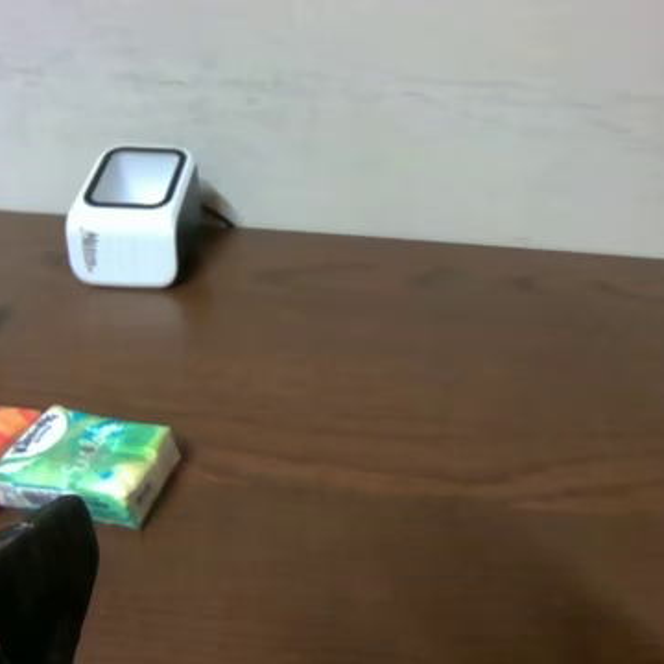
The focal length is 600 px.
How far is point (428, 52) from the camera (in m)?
0.51
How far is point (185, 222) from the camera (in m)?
0.50
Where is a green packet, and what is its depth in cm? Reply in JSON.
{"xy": [96, 458], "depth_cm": 28.7}
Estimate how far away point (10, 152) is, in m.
0.58
